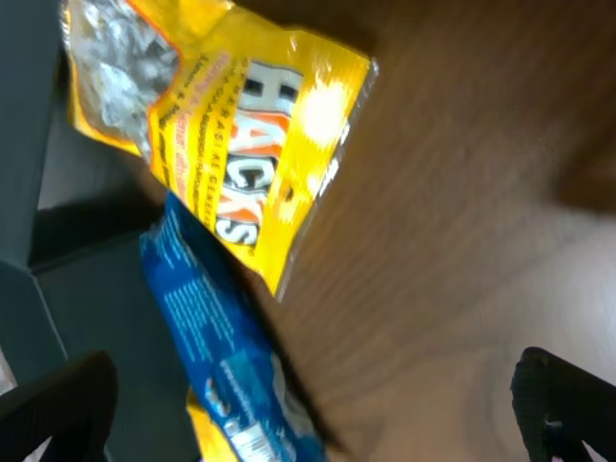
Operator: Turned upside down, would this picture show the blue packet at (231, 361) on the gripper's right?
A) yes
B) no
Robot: A
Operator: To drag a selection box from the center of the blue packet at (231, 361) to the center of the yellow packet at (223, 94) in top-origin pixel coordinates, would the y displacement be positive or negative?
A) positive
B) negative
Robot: B
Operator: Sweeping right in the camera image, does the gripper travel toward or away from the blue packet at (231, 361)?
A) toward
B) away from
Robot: B
